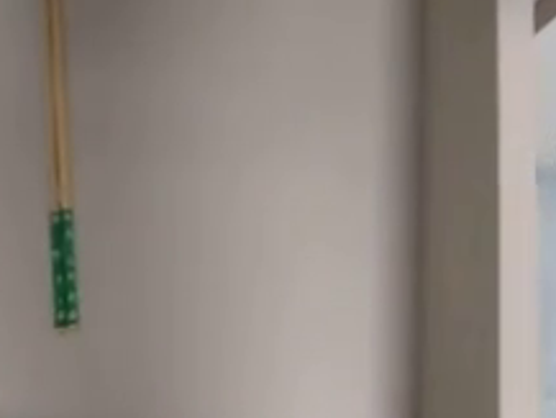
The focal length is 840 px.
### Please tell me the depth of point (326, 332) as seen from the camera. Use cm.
It's roughly 53.8 centimeters from the lens.

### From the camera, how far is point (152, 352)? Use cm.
Somewhere near 52.7 centimeters.

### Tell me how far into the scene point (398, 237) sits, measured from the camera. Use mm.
The depth is 548 millimeters.

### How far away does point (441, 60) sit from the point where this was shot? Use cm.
Estimated at 50.8 centimeters.

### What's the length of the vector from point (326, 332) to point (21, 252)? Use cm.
19.8 centimeters

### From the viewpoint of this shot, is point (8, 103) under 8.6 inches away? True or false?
false

